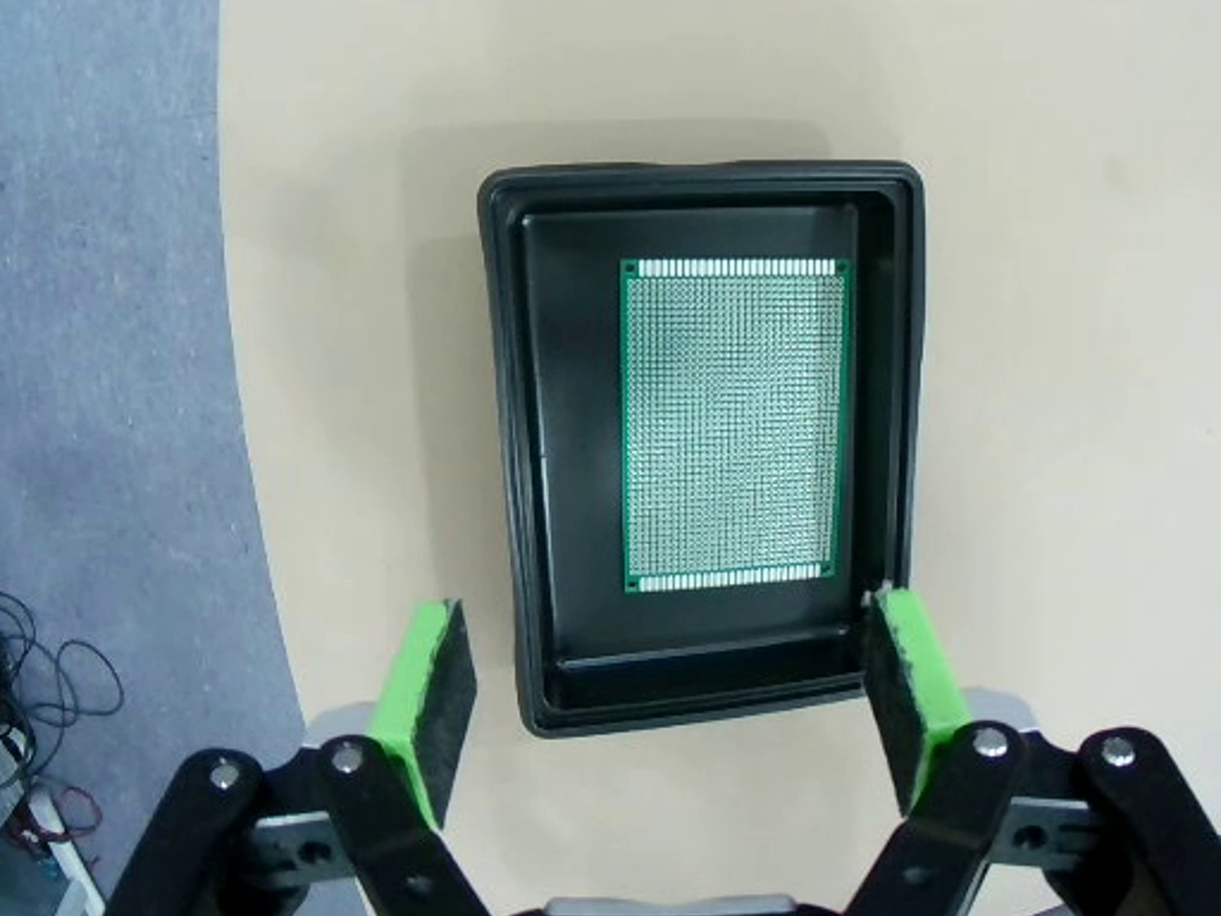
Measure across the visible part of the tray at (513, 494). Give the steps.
True size ≈ 13.4 cm
Edges: (503, 452), (916, 440)
Size in the image = sqrt((916 - 503)^2 + (452 - 440)^2) = 413 px
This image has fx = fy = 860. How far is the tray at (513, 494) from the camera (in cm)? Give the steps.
Distance from the camera = focal length * true size / size in the image = 860 * 13.4 / 413 = 27.9 cm
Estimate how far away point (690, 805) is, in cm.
33.4
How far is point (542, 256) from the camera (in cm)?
27.4
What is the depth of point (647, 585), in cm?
30.4
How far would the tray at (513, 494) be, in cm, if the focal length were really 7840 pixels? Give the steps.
Distance from the camera = focal length * true size / size in the image = 7840 * 13.4 / 413 = 254.4 cm
